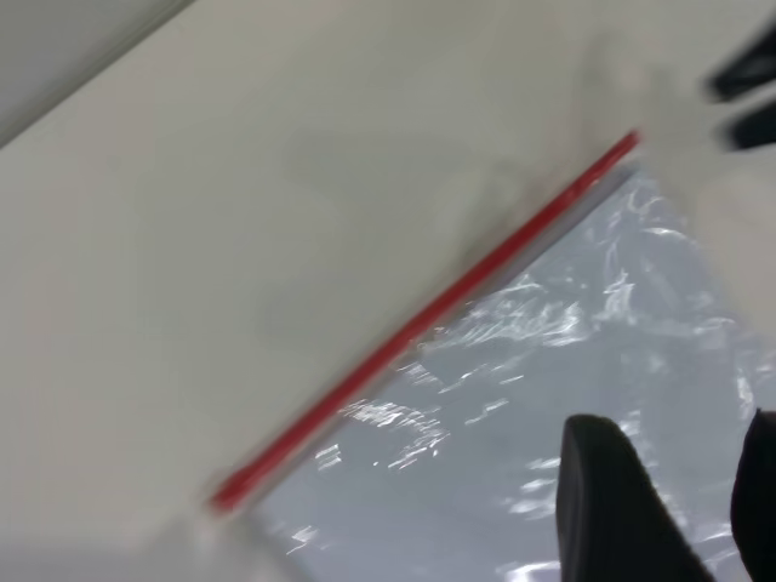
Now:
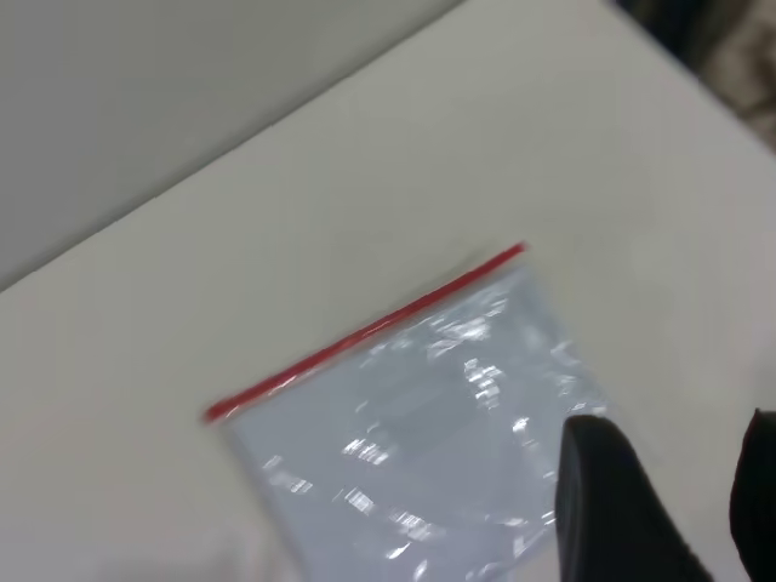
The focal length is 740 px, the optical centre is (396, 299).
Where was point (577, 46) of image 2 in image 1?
out of view
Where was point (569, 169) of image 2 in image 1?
[649, 30]
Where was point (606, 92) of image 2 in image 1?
out of view
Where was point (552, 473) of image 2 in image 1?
on the gripper
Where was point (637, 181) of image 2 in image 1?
[726, 43]
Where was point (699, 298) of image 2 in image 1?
out of view
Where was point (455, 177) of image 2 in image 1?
[515, 49]
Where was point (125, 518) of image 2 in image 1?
out of view
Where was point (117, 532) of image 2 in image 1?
out of view
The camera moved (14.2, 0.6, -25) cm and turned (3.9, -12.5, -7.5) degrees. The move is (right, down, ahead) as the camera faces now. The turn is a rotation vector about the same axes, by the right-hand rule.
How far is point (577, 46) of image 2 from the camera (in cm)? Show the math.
Match in image 1: out of view, so can't triangulate
Depth by eye: about 80.3 cm
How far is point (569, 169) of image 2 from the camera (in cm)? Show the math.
Match in image 1: (649, 30)
Lens distortion: small
With the camera's turn undone = (649, 30) rotated by (-3.9, 12.5, 7.5) degrees = (873, 108)
Parallax in x = 873 - 569 = 304 px
Pixels from centre = 873 - 396 = 477 px
Depth = (focal length * move right - pixels from centre * move ahead) / parallax = (740 * 14.2 - 477 * (-25)) / 304 = (10508 - (-11925)) / 304 = 22433 / 304 = 73.8 cm
